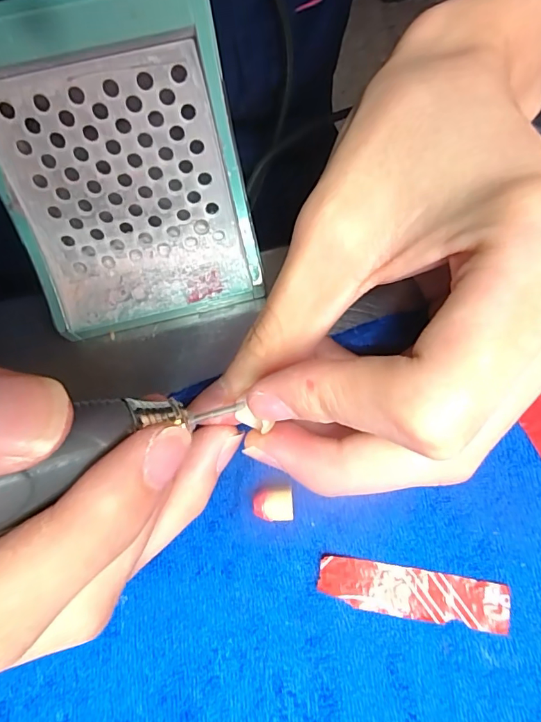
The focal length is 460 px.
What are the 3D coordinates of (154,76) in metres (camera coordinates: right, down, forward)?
(-0.033, -0.081, 0.130)

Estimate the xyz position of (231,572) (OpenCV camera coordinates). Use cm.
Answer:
(-1.2, 6.7, 14.6)

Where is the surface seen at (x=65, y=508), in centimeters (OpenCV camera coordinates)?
(-3.6, 2.6, 8.1)

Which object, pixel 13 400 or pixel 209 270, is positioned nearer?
pixel 13 400

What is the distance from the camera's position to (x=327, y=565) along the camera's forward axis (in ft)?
0.465

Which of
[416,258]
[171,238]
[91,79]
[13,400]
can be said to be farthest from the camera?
[171,238]

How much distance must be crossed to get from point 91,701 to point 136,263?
0.455 ft

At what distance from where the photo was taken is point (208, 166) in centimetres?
14.7

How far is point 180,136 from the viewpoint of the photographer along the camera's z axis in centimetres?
14.1

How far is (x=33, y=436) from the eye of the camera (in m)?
0.075

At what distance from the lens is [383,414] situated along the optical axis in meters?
0.085

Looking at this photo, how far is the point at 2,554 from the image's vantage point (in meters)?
0.077

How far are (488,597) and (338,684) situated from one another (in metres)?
0.053

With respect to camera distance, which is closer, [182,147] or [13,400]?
[13,400]

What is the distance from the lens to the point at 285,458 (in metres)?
0.114

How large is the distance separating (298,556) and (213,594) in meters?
0.029

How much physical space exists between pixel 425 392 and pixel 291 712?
116 mm

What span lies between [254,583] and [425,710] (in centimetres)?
6.2

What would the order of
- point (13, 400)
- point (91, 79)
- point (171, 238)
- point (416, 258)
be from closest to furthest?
point (13, 400) < point (416, 258) < point (91, 79) < point (171, 238)

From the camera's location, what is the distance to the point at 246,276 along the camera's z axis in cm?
16.2

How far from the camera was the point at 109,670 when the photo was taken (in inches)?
5.49

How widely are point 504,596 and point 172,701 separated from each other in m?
0.106

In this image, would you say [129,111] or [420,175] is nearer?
[420,175]
